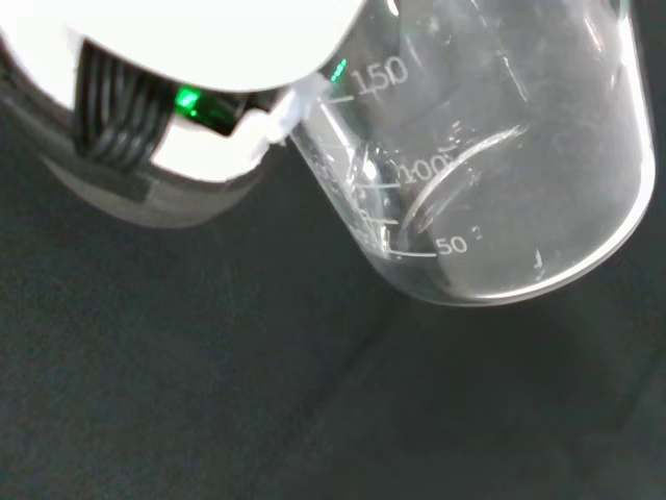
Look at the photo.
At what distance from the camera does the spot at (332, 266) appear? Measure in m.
0.292 m.
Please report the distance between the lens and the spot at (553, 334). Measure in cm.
38.1 cm.
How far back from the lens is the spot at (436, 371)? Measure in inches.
13.3 in.
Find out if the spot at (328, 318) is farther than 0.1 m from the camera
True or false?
True.
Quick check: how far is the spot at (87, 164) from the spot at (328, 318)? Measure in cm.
18.4 cm.
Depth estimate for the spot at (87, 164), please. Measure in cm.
12.5 cm.
